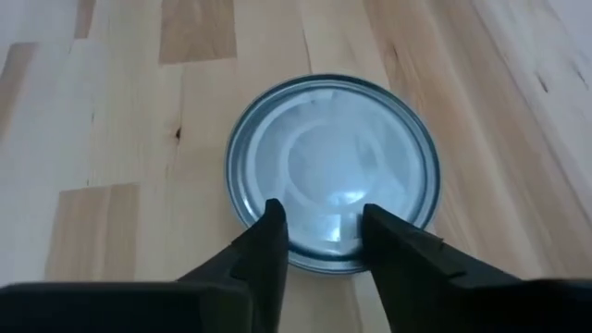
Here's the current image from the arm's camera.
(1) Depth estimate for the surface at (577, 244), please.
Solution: About 5.1 inches
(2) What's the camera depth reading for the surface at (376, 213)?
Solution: About 3.9 inches
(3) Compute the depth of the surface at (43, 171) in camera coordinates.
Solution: About 5.0 inches
